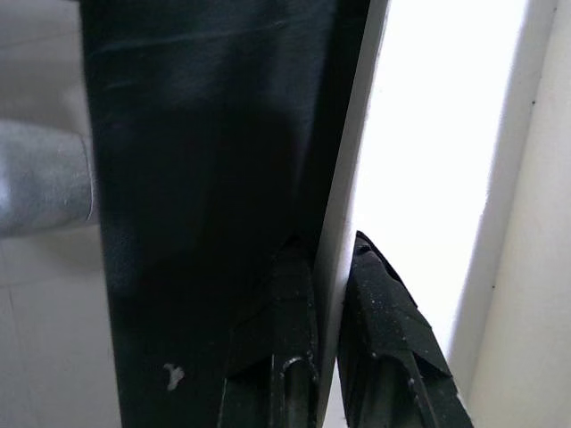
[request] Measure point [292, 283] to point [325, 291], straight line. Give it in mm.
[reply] 8 millimeters
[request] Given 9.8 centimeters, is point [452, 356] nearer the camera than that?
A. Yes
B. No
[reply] B
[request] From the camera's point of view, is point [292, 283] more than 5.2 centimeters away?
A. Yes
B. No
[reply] A
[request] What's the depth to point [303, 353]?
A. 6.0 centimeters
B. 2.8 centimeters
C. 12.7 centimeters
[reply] A
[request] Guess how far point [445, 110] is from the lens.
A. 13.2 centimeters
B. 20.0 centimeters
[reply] A
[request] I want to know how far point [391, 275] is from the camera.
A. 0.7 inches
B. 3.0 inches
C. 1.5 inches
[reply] B
